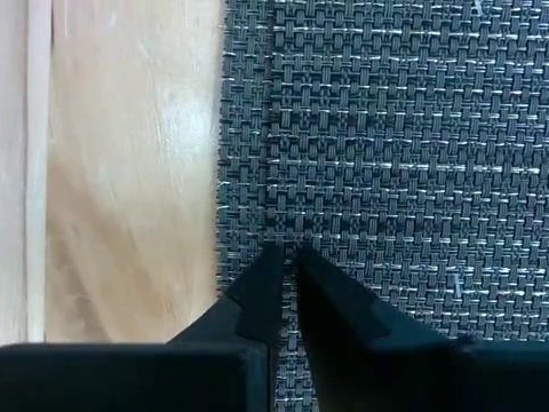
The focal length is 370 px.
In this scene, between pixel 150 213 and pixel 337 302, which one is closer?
pixel 337 302

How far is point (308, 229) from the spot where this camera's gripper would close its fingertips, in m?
0.013

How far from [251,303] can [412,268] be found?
5.9cm

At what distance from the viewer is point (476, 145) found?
0.105 metres

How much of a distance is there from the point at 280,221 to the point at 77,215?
0.062m

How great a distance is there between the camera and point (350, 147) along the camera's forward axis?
105 mm

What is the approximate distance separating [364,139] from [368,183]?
1.3 cm

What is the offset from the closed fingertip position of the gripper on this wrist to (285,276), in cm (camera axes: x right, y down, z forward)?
(-0.4, 0.2, 0.0)

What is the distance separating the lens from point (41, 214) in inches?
4.35

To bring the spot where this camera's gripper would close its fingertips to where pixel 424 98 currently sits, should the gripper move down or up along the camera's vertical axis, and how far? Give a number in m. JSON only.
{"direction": "up", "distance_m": 0.049}

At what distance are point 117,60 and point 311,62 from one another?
5.6 cm

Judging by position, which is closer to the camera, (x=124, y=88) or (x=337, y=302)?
(x=337, y=302)

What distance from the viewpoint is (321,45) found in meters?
0.103

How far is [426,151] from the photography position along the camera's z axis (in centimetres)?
10.5

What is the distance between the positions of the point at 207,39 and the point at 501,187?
3.67 inches

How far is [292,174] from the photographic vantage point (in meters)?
0.106

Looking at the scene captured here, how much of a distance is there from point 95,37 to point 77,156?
0.114ft

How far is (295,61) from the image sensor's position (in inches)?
4.07

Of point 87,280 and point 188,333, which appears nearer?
point 188,333

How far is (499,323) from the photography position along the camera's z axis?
0.111 metres

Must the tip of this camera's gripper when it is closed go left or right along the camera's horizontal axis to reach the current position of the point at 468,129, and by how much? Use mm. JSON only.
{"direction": "right", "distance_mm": 47}

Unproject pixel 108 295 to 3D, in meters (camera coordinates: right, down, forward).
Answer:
(-0.053, 0.029, 0.116)

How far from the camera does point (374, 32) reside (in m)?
0.102

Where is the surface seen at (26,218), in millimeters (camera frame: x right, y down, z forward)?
(-76, 4, 111)

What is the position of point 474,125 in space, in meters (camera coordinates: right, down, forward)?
(0.055, -0.022, 0.104)
